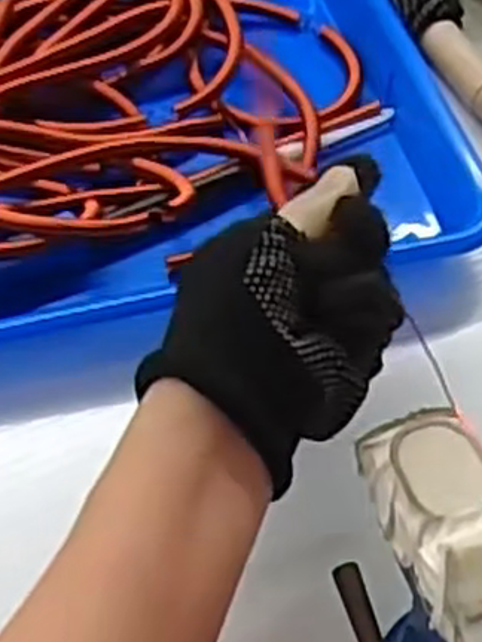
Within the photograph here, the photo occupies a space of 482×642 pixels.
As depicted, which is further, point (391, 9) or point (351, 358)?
point (391, 9)

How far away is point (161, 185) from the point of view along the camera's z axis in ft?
1.63

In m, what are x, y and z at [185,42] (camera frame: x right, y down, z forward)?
(-0.029, -0.141, 0.560)

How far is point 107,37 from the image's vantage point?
0.55 m

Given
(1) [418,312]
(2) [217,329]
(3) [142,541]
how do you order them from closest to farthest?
(3) [142,541], (2) [217,329], (1) [418,312]

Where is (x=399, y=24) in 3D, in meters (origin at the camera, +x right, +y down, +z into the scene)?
(0.079, -0.147, 0.556)

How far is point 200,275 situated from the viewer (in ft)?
1.22

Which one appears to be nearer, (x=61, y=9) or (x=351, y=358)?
(x=351, y=358)

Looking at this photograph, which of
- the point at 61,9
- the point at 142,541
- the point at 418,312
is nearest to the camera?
the point at 142,541

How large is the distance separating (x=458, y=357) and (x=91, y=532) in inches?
9.72

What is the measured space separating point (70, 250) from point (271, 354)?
0.14 meters

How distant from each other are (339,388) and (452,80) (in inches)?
9.50

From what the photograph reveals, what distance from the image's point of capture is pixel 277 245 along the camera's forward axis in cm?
36.6

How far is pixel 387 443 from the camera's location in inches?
13.68

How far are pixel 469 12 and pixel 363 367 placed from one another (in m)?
0.27

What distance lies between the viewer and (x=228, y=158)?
20.00 inches

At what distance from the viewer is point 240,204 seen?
1.659 feet

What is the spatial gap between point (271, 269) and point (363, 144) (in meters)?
0.19

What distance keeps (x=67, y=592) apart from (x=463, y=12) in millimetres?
400

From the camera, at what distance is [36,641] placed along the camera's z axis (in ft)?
0.92

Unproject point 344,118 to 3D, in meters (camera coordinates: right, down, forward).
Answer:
(0.051, -0.099, 0.543)

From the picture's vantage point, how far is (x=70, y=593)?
29.1 centimetres

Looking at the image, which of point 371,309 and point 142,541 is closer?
point 142,541
